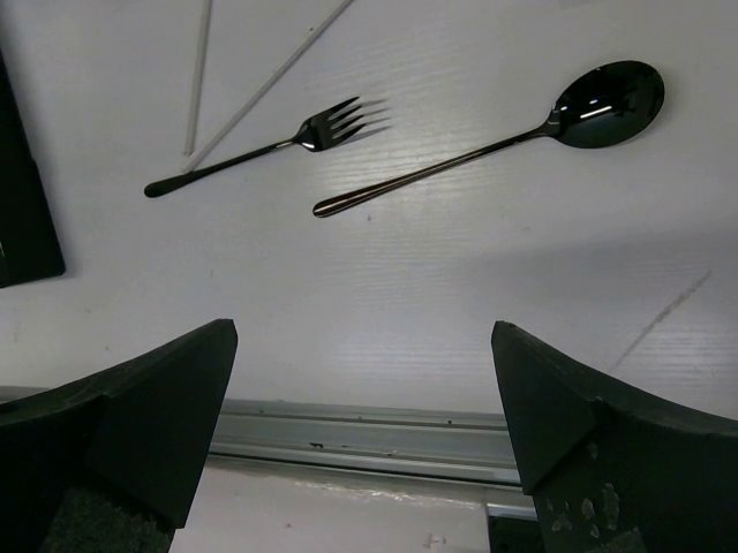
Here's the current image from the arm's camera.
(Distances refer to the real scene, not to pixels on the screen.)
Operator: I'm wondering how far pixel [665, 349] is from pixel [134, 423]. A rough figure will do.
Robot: ~26 cm
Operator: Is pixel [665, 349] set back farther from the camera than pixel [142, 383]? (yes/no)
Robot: yes
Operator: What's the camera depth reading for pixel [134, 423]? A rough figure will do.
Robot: ~9 cm
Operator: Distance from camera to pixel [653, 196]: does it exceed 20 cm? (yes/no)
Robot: yes
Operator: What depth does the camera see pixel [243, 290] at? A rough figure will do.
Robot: ~35 cm
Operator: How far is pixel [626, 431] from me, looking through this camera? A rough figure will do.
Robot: ~7 cm
